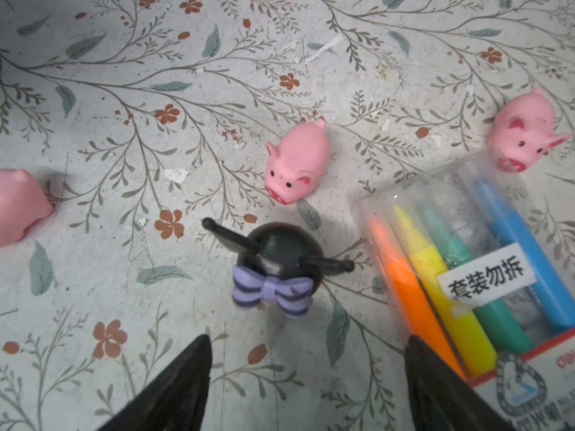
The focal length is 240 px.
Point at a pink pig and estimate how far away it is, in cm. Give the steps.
Pixel: (299, 159)
Edges: (266, 168), (330, 156)
Size in pixels = √((330 − 266)² + (168 − 156)²) = 65 px
True size ≈ 3.7 cm
Depth = focal length × true size ÷ size in pixels = 240 × 3.7 ÷ 65 = 13.7 cm
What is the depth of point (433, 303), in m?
0.126
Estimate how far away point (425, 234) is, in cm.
13.4
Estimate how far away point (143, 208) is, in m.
0.149
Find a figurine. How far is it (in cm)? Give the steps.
Pixel: (521, 135)
Edges: (505, 105), (539, 158)
Size in pixels = √((539 − 505)² + (158 − 105)²) = 63 px
True size ≈ 3.8 cm
Depth = focal length × true size ÷ size in pixels = 240 × 3.8 ÷ 63 = 14.5 cm
